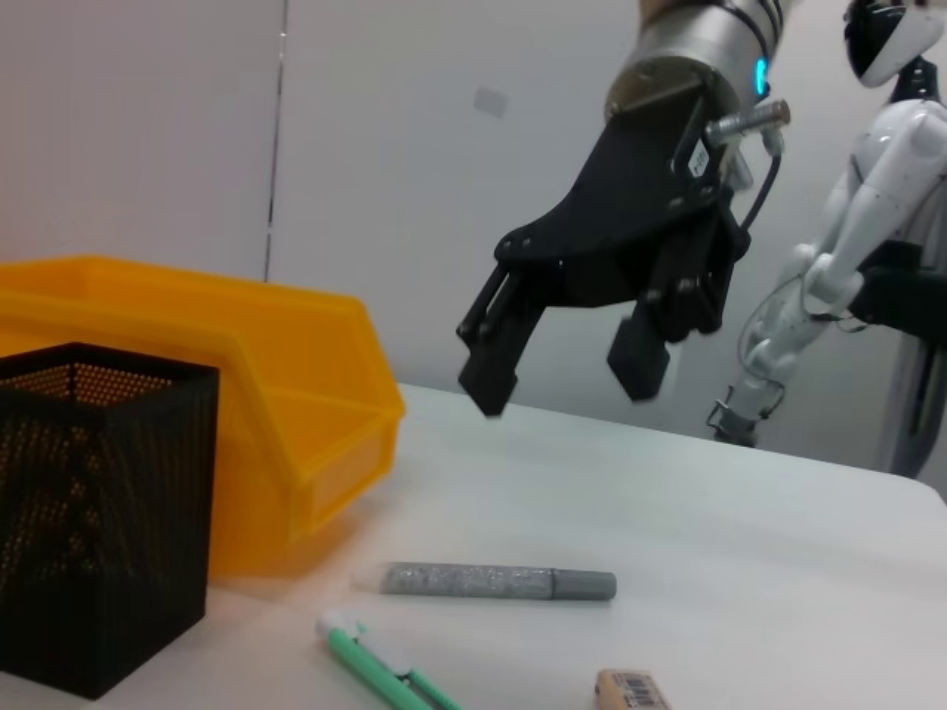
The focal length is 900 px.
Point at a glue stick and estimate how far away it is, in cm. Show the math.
Location: (496, 582)
Endpoints: (355, 576), (616, 588)
Apparent span = sqrt((616 - 355)**2 + (588 - 576)**2) = 261 px
Physical span ~ 12.8 cm
Distance from the camera = focal length * physical span / apparent span = 900 * 12.8 / 261 = 44.1 cm
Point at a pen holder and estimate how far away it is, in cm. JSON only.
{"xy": [96, 518], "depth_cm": 31.3}
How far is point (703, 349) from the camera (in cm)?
251.8
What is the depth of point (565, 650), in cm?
40.2
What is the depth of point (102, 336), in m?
0.410
